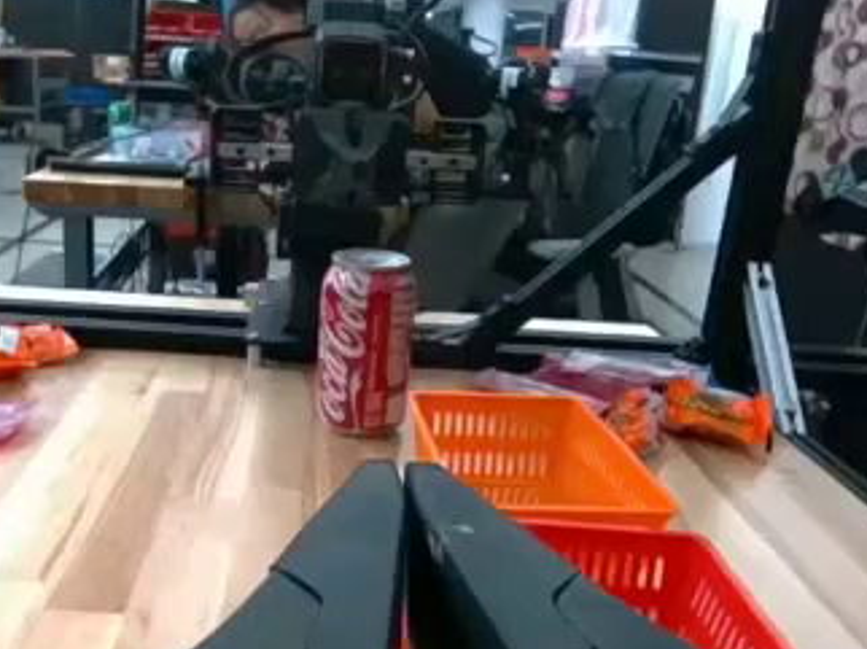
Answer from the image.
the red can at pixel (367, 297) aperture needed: 6.5 cm.
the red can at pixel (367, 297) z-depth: 58.3 cm.
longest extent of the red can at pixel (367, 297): 12.5 cm.
